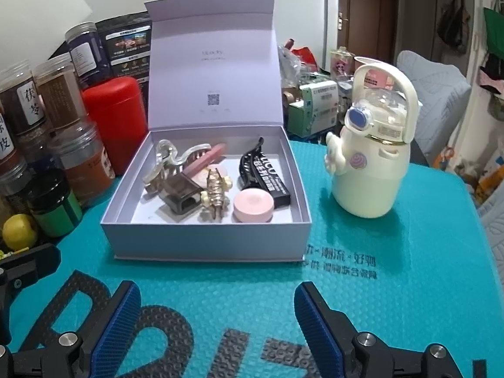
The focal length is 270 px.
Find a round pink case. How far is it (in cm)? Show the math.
Position in the image: (253, 206)
Opposite edges: (233, 206), (274, 206)
Span in the image = 274 - 233 = 41 px
Physical span ≈ 4.9 cm
Depth = focal length · physical span / span in the image = 270 · 4.9 / 41 = 32.3 cm
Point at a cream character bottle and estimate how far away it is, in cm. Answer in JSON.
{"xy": [375, 151], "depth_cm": 25.1}
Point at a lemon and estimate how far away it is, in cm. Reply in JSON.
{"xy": [19, 231], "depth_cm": 29.5}
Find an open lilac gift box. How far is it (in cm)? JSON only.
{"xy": [206, 249], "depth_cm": 27.9}
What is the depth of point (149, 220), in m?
0.344
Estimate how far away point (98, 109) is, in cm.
35.0
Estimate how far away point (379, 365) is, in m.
0.059
